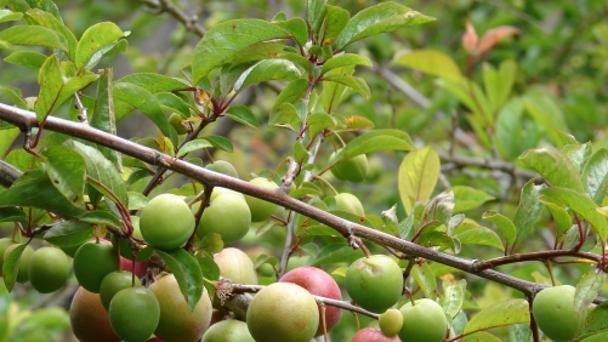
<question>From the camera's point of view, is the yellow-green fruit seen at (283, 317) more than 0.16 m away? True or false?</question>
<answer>True.</answer>
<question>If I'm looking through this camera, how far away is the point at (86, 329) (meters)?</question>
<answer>Roughly 0.401 m from the viewpoint.</answer>
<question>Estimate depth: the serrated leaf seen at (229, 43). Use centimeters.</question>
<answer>Estimated at 40.4 cm.</answer>
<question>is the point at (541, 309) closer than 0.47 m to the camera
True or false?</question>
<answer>True.</answer>
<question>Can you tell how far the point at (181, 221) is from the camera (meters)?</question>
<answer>It's 0.359 m away.</answer>
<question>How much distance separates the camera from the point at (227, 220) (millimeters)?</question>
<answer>About 382 mm from the camera.</answer>
